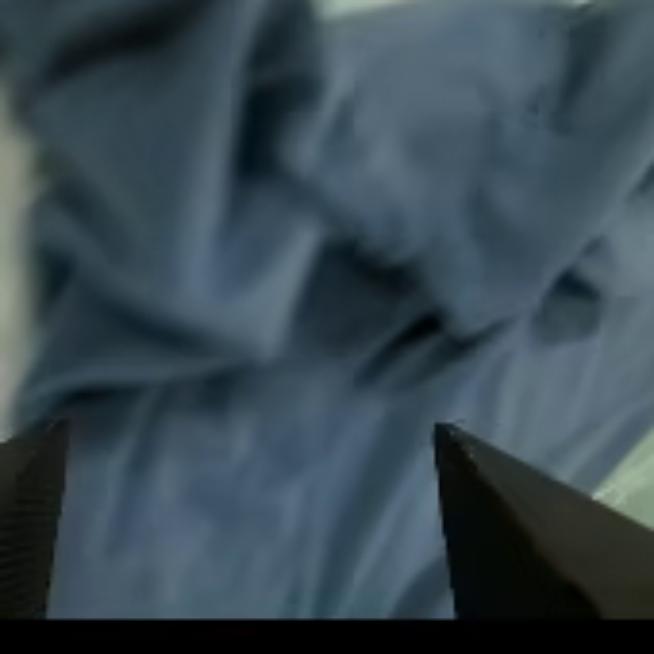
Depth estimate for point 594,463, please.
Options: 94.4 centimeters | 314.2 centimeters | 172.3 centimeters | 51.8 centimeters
51.8 centimeters
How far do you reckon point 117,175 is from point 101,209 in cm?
1.3 centimeters.
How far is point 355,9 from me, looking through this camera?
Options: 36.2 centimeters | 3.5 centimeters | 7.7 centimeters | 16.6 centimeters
36.2 centimeters
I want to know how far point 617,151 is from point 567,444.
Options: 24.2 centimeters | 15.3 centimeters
15.3 centimeters
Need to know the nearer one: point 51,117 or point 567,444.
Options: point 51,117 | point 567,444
point 51,117
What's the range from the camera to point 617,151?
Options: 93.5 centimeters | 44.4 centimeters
44.4 centimeters
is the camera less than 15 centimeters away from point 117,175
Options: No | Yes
No
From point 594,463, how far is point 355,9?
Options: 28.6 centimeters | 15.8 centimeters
28.6 centimeters
